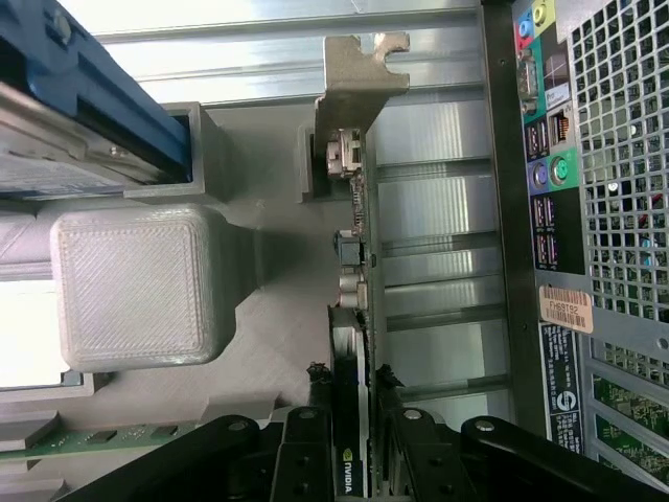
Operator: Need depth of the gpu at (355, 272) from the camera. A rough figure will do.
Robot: Its depth is about 14 cm.
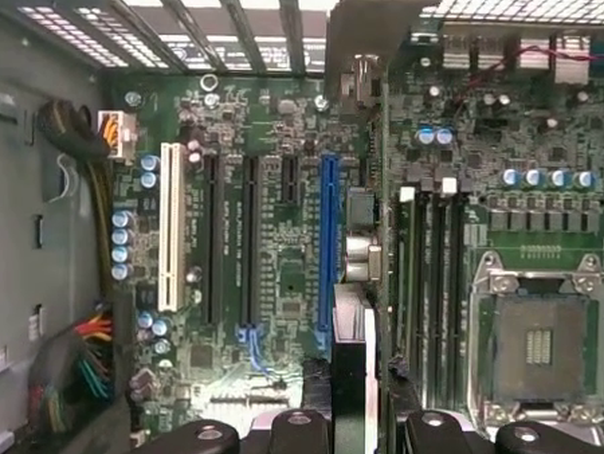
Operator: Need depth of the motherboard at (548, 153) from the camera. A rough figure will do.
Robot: Its depth is about 28 cm.
